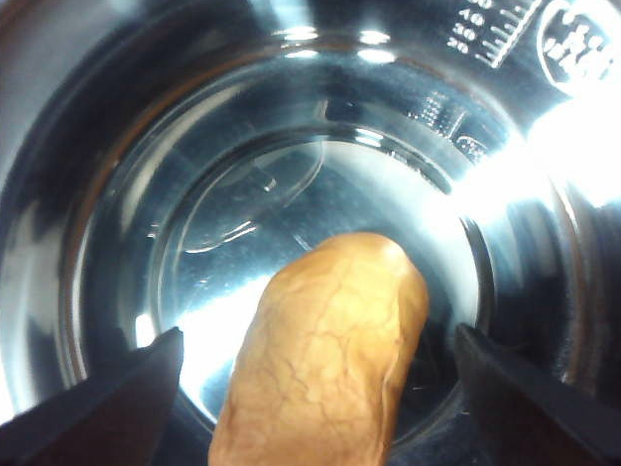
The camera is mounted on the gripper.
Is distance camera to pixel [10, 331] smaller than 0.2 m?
yep
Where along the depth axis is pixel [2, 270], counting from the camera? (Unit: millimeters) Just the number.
149
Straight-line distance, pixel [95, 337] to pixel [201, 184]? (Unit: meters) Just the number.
0.073
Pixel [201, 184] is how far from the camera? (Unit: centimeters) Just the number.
18.9
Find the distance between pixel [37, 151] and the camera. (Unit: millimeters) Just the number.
147
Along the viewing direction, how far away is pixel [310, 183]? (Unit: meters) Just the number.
0.187
